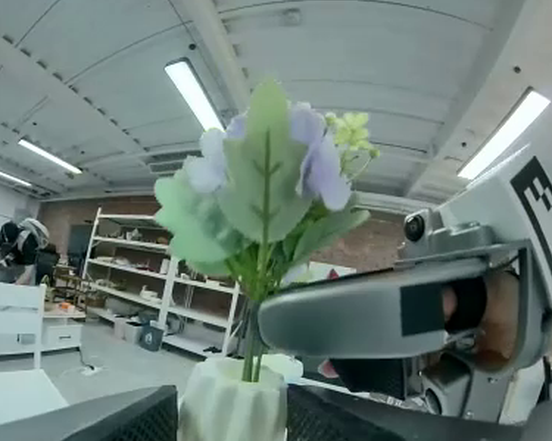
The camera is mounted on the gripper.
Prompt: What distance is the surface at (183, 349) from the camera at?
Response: 98.4 inches

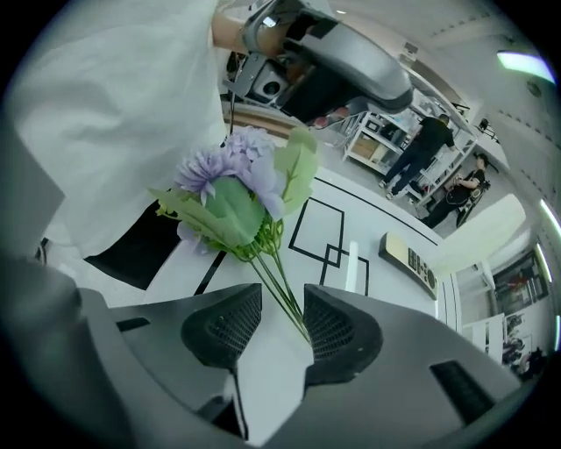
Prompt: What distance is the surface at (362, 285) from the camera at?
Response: 5.5 inches

